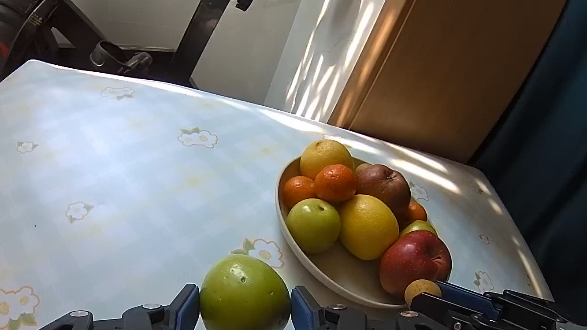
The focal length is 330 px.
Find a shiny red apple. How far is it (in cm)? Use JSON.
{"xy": [419, 254], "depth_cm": 24.1}
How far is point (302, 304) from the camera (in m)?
0.125
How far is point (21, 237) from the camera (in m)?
0.227
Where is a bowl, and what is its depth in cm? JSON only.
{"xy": [351, 276], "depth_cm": 28.9}
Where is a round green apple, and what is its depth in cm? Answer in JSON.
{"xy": [245, 304], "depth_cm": 13.3}
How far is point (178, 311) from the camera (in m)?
0.111
